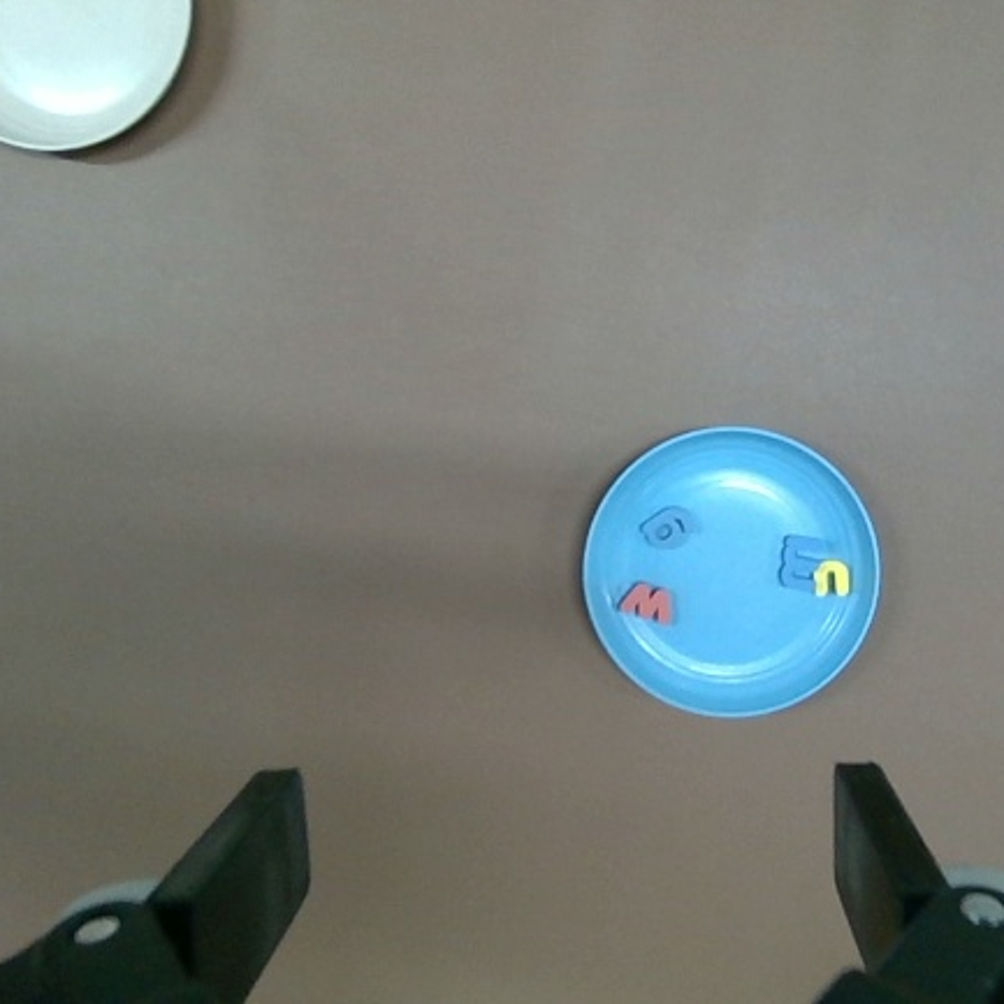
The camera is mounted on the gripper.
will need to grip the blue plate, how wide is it Something like 0.19 m.
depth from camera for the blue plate Close to 0.62 m.
